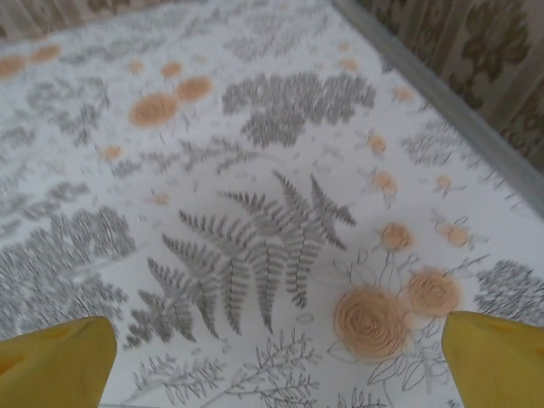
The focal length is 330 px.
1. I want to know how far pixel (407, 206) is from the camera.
roughly 8.7in
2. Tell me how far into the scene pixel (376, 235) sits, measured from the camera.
roughly 8.3in
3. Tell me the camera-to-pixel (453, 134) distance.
roughly 10.0in
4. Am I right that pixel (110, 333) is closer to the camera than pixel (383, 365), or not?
yes
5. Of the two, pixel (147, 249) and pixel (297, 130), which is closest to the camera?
pixel (147, 249)
